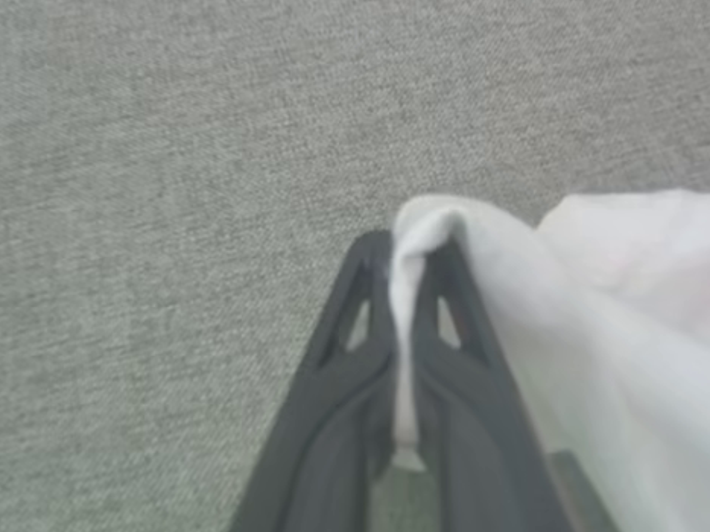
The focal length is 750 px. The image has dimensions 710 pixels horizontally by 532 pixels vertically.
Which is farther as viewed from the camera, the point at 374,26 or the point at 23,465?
the point at 374,26

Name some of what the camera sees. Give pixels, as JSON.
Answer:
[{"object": "white sleeve", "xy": [678, 389]}]

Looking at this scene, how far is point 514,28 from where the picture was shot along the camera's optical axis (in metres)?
0.167

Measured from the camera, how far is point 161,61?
171 millimetres

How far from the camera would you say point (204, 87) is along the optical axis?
6.57 inches

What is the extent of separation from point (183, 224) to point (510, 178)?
0.067m

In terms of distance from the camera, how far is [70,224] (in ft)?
0.508

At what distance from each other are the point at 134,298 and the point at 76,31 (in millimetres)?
72

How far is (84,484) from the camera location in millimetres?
135

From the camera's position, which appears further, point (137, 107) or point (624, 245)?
point (137, 107)

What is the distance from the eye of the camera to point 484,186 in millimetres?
151

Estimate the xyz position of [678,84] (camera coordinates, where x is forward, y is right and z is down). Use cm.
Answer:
(15.7, 7.2, -4.1)

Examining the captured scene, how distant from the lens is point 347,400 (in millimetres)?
76

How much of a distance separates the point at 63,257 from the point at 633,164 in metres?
0.116

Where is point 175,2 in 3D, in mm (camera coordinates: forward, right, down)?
(179, -43, -64)

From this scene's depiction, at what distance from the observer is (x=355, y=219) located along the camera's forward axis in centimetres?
15.0

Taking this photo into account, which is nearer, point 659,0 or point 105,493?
point 105,493
